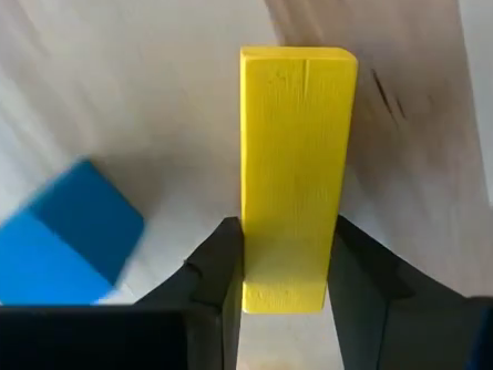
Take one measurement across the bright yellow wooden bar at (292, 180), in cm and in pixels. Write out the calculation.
True size ≈ 2.4 cm
Endpoints: (240, 180), (342, 180)
Size in the image = 342 - 240 = 102 px
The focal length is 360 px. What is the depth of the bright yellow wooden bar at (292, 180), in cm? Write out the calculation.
Distance from the camera = focal length * true size / size in the image = 360 * 2.4 / 102 = 8.5 cm
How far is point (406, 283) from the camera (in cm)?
6.7
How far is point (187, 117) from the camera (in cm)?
9.9
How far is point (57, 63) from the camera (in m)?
0.094
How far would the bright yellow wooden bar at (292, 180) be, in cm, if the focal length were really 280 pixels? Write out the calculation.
Distance from the camera = focal length * true size / size in the image = 280 * 2.4 / 102 = 6.6 cm
